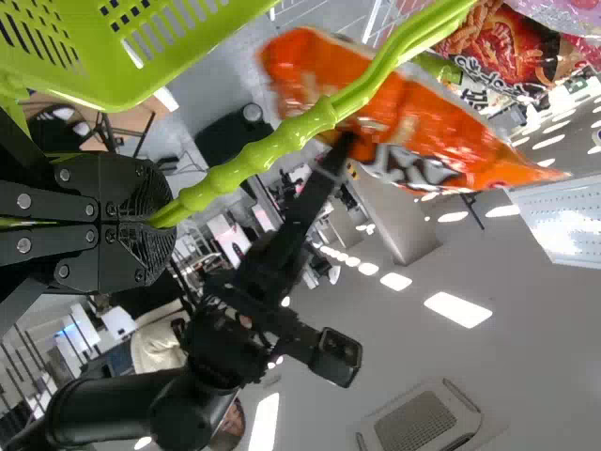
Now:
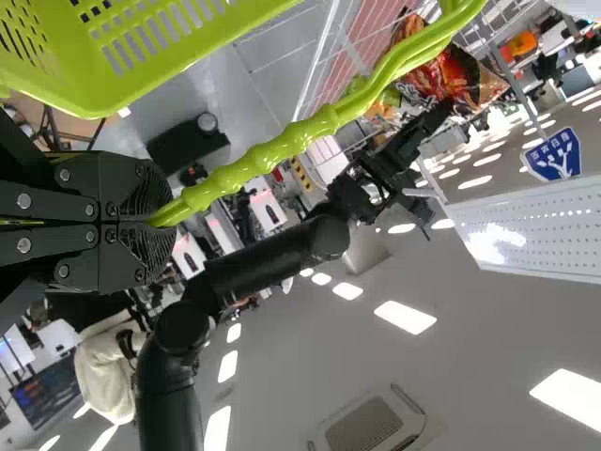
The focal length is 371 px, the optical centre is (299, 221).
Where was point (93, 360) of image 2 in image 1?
[149, 347]
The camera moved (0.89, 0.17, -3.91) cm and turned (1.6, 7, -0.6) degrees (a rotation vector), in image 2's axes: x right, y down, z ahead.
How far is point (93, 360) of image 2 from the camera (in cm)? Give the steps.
In image 1: (149, 347)
Lens distortion: small
Corrected for the turn = (149, 347) rotated by (-1.6, -7, 0.6) degrees = (90, 365)
Parallax in y = 365 - 360 = 5 px, too small to triangulate
Depth by eye ≈ 167.8 cm
